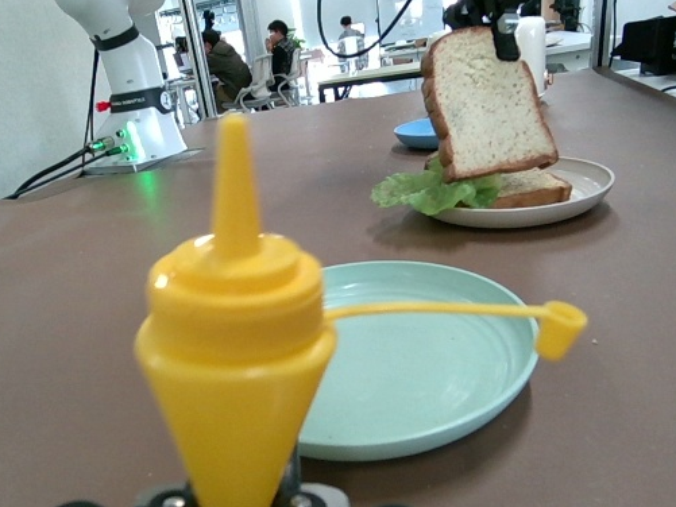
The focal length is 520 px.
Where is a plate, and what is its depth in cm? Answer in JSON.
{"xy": [414, 380], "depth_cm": 28.9}
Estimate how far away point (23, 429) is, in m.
0.311
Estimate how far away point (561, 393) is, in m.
0.268
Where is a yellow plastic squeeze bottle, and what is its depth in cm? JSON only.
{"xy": [235, 343], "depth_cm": 9.4}
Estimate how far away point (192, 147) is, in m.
1.207
